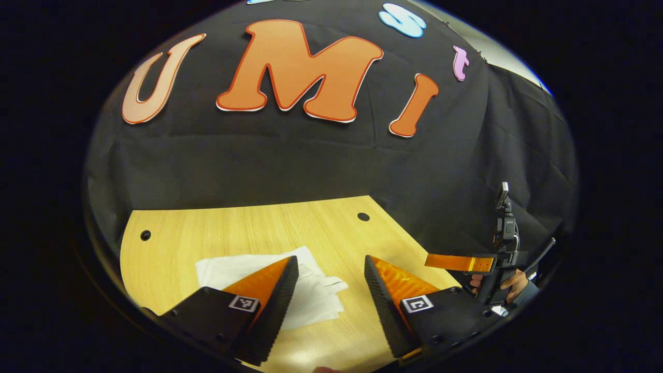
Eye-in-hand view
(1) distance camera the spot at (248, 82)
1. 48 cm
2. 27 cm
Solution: 2
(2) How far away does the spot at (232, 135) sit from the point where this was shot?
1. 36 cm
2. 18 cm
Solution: 1
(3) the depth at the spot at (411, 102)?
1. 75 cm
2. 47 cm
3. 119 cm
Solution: 2
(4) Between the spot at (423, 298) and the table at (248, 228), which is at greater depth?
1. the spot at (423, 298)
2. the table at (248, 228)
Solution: 2
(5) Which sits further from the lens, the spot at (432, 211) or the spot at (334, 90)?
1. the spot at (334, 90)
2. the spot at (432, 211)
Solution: 2
